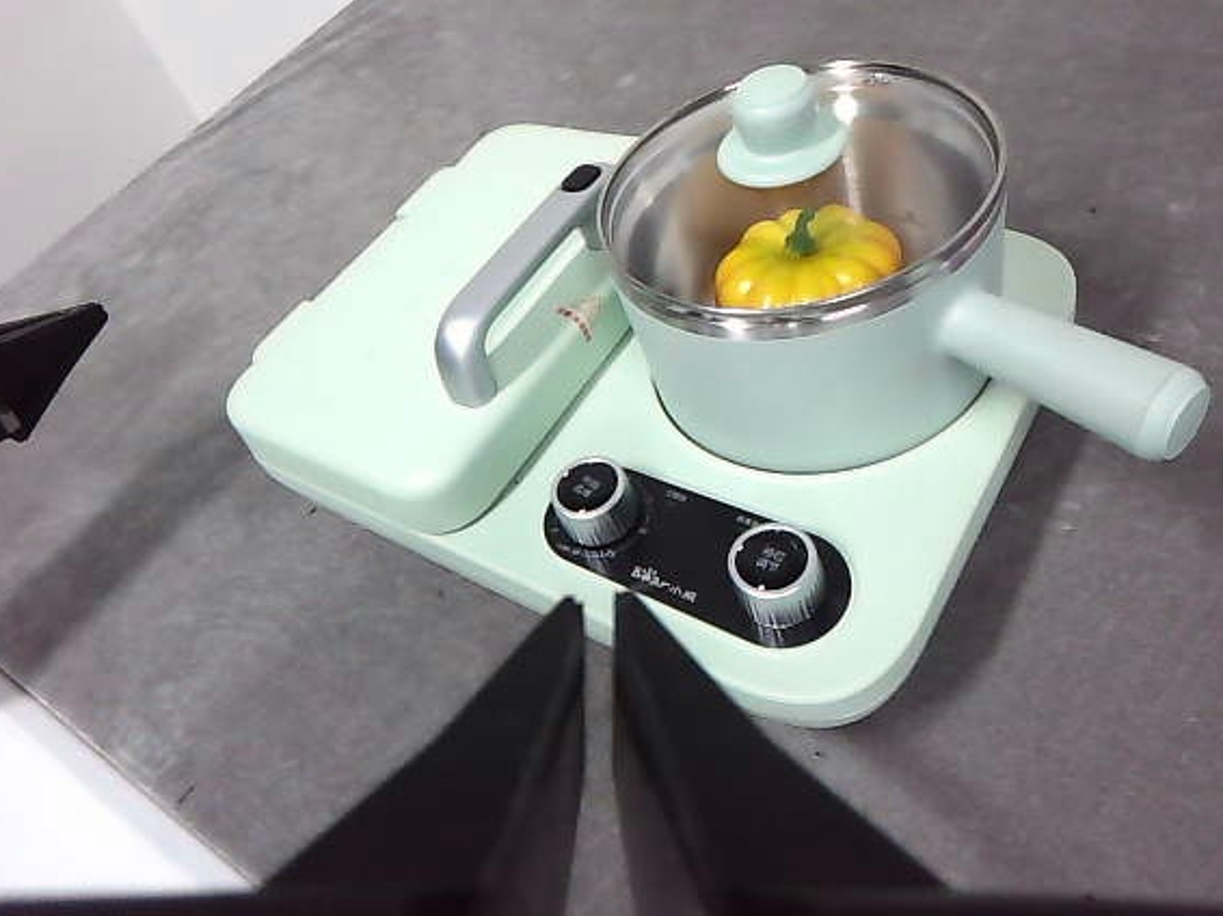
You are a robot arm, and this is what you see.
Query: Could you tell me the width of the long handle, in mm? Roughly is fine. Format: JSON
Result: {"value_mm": 29}
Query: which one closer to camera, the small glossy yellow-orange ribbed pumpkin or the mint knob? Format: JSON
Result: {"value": "mint knob"}
